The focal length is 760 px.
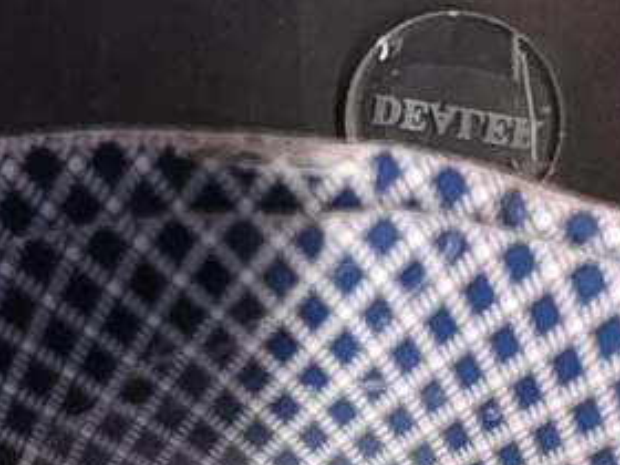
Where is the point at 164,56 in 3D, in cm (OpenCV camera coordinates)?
(-4.3, -5.3, 22.0)

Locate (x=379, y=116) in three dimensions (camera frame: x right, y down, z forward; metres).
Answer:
(0.019, -0.032, 0.208)

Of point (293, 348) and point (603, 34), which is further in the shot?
point (603, 34)

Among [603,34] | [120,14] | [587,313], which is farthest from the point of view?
[120,14]

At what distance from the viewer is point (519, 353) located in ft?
0.139

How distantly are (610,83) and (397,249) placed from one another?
6.79 inches

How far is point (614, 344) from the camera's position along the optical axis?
41 millimetres

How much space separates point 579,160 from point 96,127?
0.146m

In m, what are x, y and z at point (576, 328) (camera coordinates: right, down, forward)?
(0.015, 0.005, 0.041)

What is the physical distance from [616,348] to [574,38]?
171 mm

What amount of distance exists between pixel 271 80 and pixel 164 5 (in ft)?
0.132

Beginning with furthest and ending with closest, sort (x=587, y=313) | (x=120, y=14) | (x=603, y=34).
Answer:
(x=120, y=14) → (x=603, y=34) → (x=587, y=313)

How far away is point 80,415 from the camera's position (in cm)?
4.7

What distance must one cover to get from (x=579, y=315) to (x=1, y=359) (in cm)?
3.5

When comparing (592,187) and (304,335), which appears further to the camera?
(592,187)

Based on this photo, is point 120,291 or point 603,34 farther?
point 603,34

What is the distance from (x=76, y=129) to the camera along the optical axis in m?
0.232

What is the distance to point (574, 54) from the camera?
0.633 feet

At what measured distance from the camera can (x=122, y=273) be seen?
45mm

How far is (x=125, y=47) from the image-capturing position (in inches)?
8.75

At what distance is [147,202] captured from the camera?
4.4 cm

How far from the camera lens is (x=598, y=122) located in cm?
19.5

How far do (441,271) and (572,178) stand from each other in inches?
6.75
